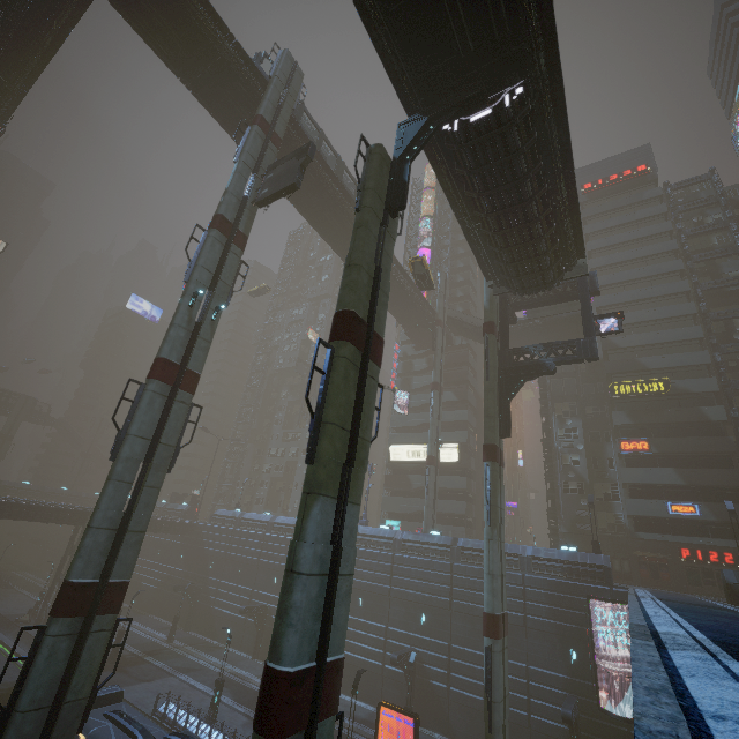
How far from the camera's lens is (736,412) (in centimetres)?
3522

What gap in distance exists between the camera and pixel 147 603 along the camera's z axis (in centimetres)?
5150

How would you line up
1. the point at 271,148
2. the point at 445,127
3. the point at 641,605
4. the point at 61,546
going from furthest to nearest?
1. the point at 61,546
2. the point at 271,148
3. the point at 445,127
4. the point at 641,605

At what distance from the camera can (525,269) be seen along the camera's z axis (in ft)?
69.6

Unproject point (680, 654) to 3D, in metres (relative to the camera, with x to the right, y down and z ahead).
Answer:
(3.99, 3.65, 4.74)

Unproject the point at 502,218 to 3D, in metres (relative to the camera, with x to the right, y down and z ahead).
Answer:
(6.54, -7.39, 18.12)

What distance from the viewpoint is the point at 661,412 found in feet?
123

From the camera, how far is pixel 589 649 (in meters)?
26.0

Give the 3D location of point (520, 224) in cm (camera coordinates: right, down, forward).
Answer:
(751, -722, 1842)

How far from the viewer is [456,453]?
48.5 m

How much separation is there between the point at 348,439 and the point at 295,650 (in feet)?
15.9

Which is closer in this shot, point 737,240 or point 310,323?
point 737,240

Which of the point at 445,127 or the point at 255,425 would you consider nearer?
the point at 445,127

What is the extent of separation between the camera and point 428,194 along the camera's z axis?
245ft

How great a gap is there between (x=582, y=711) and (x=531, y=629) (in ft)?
16.5

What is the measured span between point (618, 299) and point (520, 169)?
37.1 meters

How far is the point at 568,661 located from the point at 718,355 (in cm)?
3325

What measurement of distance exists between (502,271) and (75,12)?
3283 centimetres

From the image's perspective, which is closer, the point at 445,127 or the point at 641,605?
the point at 641,605

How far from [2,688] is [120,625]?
16.3 m

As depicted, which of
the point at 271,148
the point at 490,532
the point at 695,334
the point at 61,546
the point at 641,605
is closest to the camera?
the point at 641,605

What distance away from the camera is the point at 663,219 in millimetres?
46031

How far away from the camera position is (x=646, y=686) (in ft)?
9.74
